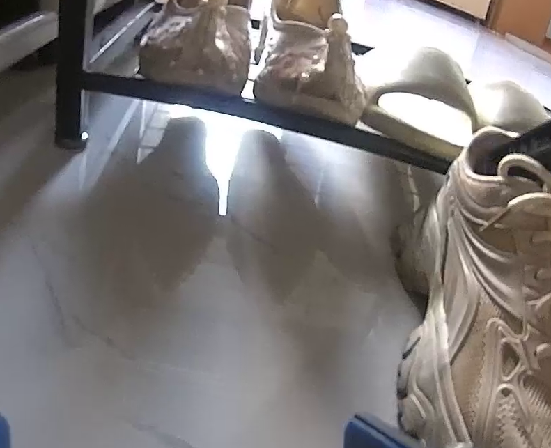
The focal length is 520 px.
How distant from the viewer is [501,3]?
235.0cm

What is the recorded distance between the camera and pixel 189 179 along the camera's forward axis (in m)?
0.361

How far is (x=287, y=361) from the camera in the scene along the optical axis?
0.246 meters

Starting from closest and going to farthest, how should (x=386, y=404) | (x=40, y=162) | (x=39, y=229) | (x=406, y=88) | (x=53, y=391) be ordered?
(x=53, y=391), (x=386, y=404), (x=39, y=229), (x=40, y=162), (x=406, y=88)

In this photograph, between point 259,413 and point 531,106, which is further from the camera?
point 531,106

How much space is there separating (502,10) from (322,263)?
263.2 cm

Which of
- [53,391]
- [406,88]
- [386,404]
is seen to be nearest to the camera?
[53,391]

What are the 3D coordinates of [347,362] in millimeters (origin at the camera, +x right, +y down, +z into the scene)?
(39, 69, 257)

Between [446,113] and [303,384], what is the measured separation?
0.253 meters

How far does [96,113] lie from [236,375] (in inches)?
11.28

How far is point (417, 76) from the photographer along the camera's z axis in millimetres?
393

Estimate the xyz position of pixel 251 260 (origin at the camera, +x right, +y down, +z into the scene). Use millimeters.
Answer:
(-14, 22, 303)

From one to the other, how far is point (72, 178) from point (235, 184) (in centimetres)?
11.6

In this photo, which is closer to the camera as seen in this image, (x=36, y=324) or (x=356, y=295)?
(x=36, y=324)

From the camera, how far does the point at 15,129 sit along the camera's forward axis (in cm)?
36.8

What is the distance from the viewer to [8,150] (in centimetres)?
34.2

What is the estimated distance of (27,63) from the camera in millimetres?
492

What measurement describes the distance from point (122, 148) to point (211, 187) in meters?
0.078

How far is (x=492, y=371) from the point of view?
0.210 metres

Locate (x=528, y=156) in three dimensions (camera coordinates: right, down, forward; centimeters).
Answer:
(13.4, -3.8, 24.6)

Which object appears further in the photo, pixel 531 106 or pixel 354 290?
pixel 531 106

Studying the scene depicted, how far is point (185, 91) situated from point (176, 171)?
0.062 meters

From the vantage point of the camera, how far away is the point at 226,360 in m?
0.236
